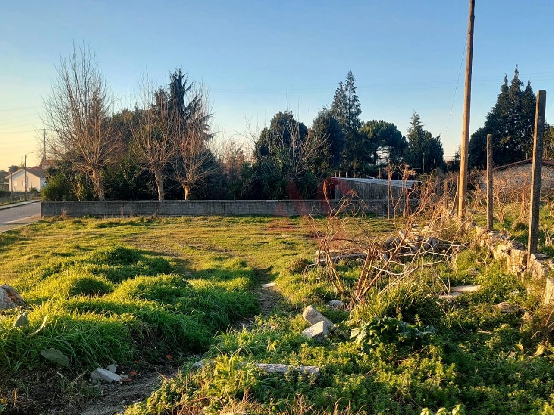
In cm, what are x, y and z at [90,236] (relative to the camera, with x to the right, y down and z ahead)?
(-683, 107, 1664)

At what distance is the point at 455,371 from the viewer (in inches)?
157

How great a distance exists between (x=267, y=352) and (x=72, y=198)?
26.0m

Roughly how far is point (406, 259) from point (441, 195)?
16.5ft

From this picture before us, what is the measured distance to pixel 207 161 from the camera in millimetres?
26999

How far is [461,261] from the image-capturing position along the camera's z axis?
8.75 meters

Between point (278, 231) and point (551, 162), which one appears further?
point (551, 162)

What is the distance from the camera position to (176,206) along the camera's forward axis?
23766 mm

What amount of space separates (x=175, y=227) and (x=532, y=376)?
17.0 metres

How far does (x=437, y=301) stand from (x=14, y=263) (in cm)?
1003

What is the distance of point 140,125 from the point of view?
2646 centimetres

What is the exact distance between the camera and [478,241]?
9.58 meters

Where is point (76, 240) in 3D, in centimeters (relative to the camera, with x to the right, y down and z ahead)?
(-687, 113, 1560)

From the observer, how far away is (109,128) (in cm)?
2657

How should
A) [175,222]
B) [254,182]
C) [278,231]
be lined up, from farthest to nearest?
[254,182] → [175,222] → [278,231]

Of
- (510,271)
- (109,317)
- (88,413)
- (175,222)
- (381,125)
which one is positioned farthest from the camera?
(381,125)

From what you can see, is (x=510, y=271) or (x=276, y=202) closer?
(x=510, y=271)

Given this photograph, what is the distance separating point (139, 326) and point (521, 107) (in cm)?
4301

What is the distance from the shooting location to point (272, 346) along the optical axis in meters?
4.67

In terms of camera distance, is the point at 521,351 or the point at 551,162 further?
the point at 551,162

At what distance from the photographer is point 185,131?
26.9 meters

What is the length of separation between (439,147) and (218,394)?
43222mm

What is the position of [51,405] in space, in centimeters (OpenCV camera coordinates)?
(-198, 174, 397)
